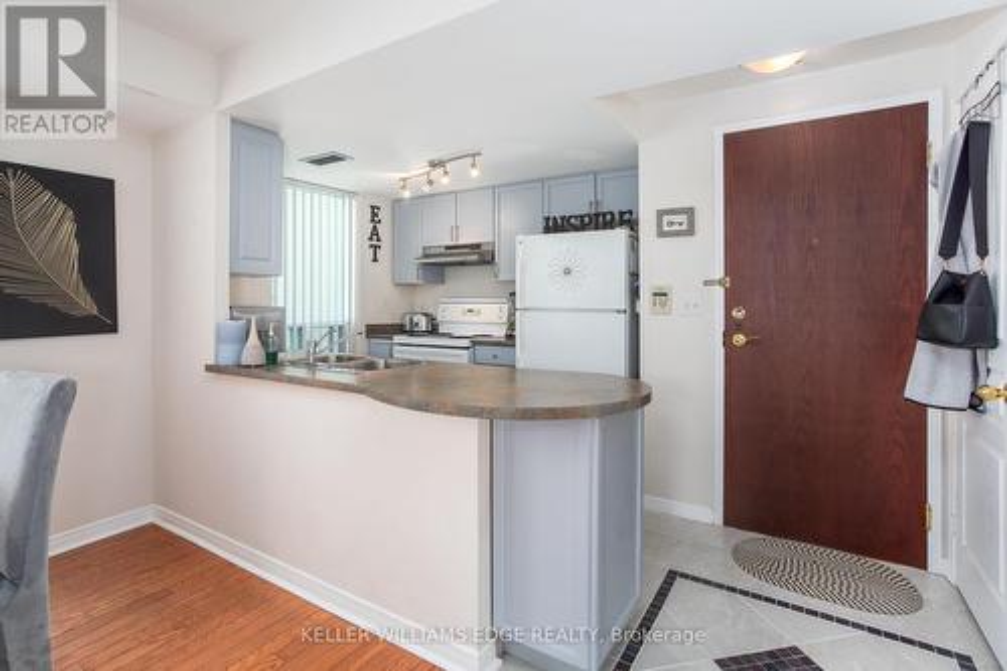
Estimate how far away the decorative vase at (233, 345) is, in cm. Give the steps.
Edge pixels: (231, 319), (231, 366)
Actual size ~ 22.5 cm
Size in the image = 366 - 319 = 47 px
Focal length ~ 520 px
Distance = focal length * actual size / size in the image = 520 * 22.5 / 47 = 248.9 cm
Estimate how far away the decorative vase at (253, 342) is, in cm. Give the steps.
Edge pixels: (253, 316), (250, 366)
Actual size ~ 23.1 cm
Size in the image = sqrt((253 - 250)**2 + (366 - 316)**2) = 50 px
Distance = focal length * actual size / size in the image = 520 * 23.1 / 50 = 240.2 cm
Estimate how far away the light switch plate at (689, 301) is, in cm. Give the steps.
Edge pixels: (673, 305), (707, 305)
Actual size ~ 18.5 cm
Size in the image = 707 - 673 = 34 px
Distance = focal length * actual size / size in the image = 520 * 18.5 / 34 = 282.9 cm
